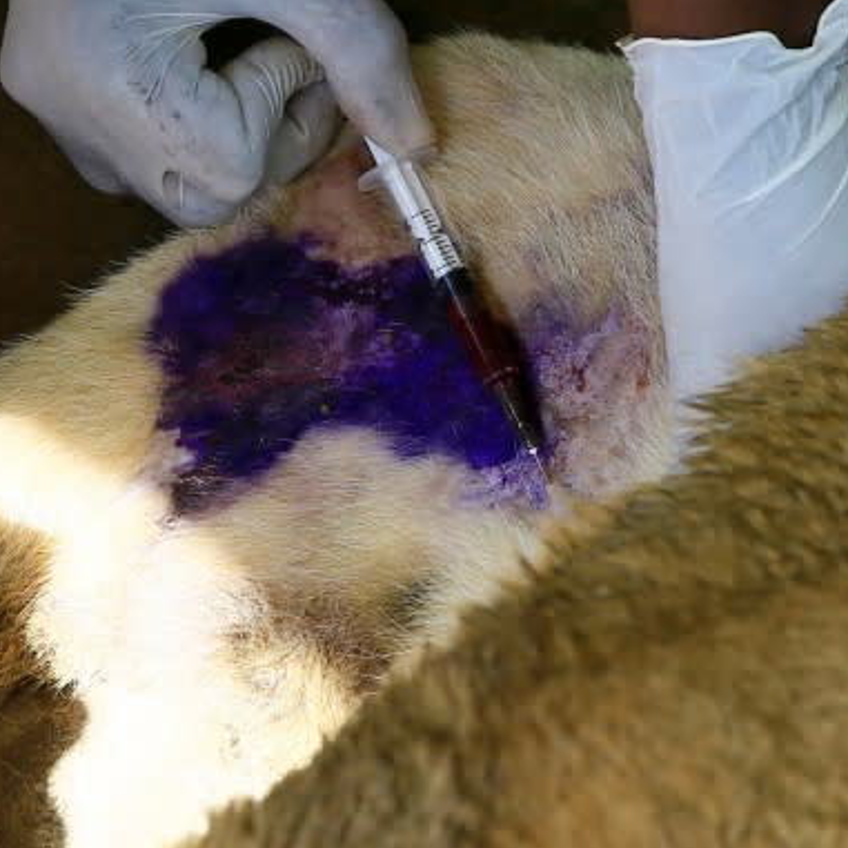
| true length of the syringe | 4 inches |
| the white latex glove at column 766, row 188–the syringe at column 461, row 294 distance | 3 inches |
